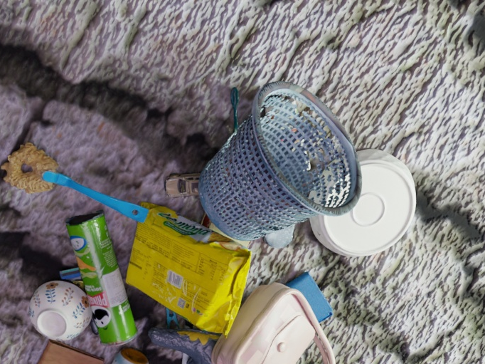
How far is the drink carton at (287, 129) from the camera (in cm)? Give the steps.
Opposite edges: (287, 92), (287, 176)
Physical span parallel to the image plane ≈ 14.4 cm
Apparent span = 176 − 92 = 84 px
Focal length ≈ 650 px
Depth = focal length × physical span / apparent span = 650 × 14.4 / 84 = 111.4 cm
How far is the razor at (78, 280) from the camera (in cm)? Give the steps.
Opposite edges: (75, 267), (95, 334)
Physical span parallel to the image plane ≈ 12.9 cm
Apparent span = √((95 − 75)² + (334 − 267)²) = 70 px
Depth = focal length × physical span / apparent span = 650 × 12.9 / 70 = 119.8 cm
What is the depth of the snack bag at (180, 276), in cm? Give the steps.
Opposite edges: (132, 243), (241, 298)
Physical span parallel to the image plane ≈ 20.7 cm
Apparent span = √((241 − 132)² + (298 − 243)²) = 122 px
Depth = focal length × physical span / apparent span = 650 × 20.7 / 122 = 110.3 cm
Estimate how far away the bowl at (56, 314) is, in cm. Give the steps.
Opposite edges: (27, 310), (91, 311)
Physical span parallel to the image plane ≈ 11.4 cm
Apparent span = √((91 − 27)² + (311 − 310)²) = 64 px
Depth = focal length × physical span / apparent span = 650 × 11.4 / 64 = 115.8 cm
